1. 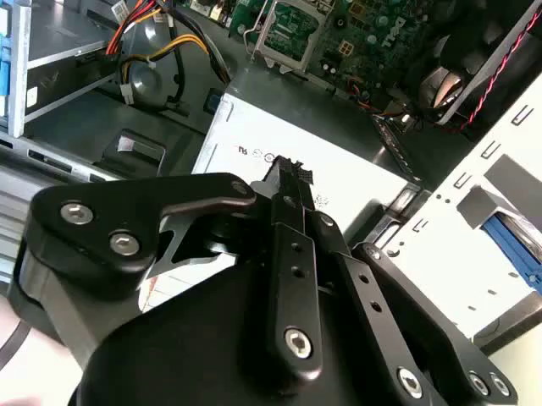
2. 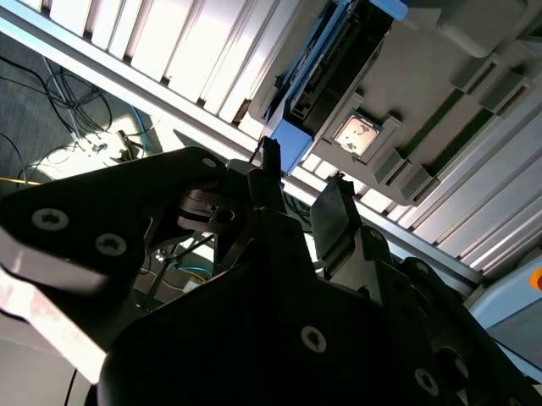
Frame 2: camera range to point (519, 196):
14 inches
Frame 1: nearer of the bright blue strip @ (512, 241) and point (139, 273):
Point (139, 273)
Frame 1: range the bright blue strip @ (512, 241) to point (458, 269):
6 inches
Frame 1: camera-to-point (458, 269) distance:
18 inches
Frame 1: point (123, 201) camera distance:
3 inches
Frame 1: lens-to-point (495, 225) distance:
14 inches
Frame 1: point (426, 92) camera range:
9 inches
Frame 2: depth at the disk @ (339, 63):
6 inches
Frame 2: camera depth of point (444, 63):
12 inches
